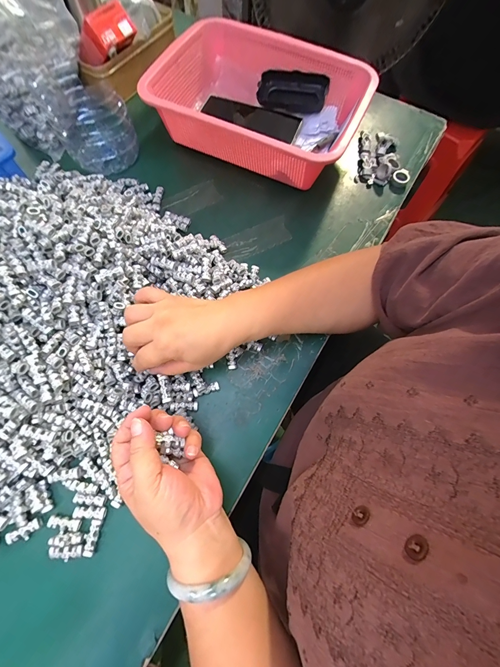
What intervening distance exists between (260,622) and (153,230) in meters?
0.397

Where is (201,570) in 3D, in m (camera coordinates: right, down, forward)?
(-0.037, 0.177, 0.210)

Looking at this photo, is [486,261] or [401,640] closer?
[401,640]

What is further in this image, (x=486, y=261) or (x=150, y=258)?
(x=150, y=258)

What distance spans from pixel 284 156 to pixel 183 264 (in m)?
0.196

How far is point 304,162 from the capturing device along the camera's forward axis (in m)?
0.359

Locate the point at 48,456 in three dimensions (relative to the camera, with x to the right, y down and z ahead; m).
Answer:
(-0.196, 0.119, 0.272)

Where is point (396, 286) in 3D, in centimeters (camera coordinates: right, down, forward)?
(14.6, -4.7, 28.1)

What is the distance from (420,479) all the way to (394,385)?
2.59 inches

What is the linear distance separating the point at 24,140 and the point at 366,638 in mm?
679

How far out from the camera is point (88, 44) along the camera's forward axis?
16.52 inches

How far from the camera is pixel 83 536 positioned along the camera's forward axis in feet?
0.885

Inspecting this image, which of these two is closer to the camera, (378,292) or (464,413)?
(464,413)

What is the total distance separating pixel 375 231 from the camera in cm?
41.5

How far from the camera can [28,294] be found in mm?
292

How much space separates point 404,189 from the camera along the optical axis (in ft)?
1.468

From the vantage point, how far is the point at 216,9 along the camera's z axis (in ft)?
1.481

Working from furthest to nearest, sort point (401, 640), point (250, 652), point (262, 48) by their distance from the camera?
point (262, 48)
point (250, 652)
point (401, 640)

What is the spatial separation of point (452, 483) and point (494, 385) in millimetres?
66

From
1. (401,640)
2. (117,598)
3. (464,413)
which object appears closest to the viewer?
(401,640)

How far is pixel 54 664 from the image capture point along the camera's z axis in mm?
242

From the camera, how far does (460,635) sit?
0.425 feet

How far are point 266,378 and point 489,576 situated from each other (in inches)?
9.17
